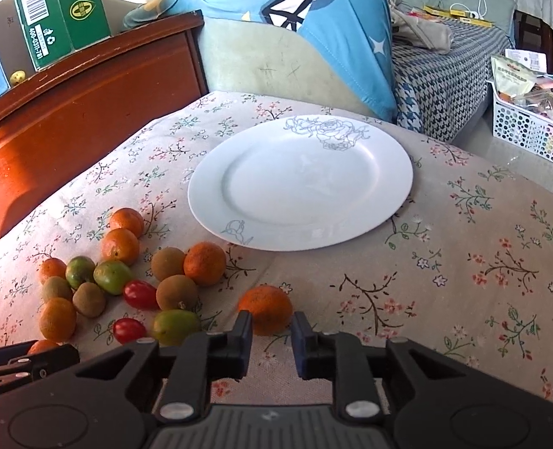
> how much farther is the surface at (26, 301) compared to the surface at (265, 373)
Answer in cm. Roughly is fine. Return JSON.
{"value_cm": 6}
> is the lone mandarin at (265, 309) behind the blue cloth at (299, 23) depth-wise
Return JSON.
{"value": false}
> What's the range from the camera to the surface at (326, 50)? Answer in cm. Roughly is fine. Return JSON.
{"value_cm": 33}
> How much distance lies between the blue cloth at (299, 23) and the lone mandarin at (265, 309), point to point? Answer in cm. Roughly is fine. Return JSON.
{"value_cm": 34}
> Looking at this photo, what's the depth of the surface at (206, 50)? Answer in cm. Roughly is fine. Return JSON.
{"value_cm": 47}
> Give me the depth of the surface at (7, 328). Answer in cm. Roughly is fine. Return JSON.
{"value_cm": 20}
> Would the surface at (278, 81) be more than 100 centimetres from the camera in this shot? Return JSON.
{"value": false}
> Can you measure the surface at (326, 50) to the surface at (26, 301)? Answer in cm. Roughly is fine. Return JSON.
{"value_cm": 42}
